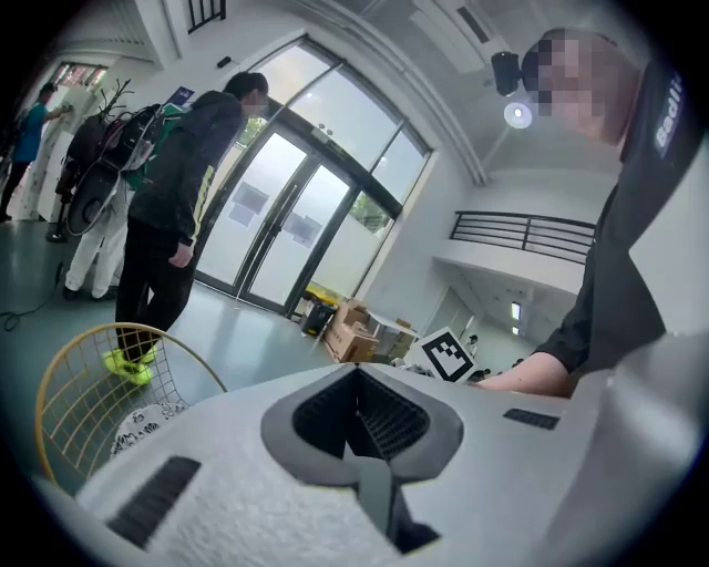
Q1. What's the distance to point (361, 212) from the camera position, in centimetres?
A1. 271.1 cm.

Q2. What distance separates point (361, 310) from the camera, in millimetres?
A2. 2524 mm.

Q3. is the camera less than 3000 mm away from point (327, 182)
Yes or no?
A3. Yes.

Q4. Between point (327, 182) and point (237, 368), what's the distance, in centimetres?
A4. 256.8 cm.

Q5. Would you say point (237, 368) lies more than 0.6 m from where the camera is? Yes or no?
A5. Yes.

